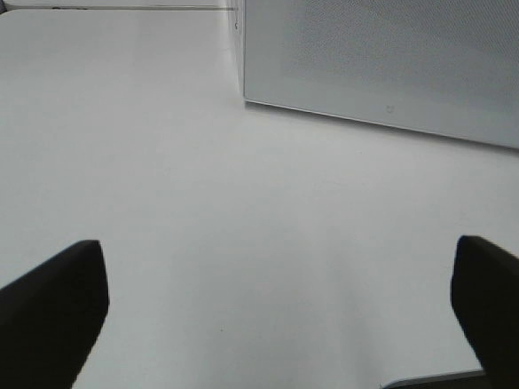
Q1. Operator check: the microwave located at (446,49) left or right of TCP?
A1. right

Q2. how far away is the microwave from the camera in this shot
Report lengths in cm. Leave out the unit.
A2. 43.6

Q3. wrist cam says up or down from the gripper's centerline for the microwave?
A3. up

